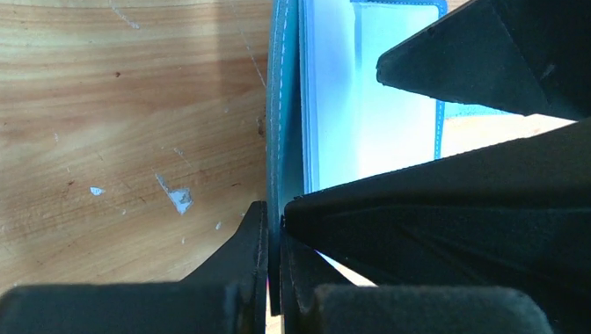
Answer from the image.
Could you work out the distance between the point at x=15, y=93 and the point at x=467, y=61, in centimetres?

14.7 cm.

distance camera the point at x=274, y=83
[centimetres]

11.5 cm.

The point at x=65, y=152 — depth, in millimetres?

112 mm.

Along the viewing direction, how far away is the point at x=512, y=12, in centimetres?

12.5 cm.

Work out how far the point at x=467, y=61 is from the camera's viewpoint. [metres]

0.140 m.

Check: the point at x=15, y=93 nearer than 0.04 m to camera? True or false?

False.

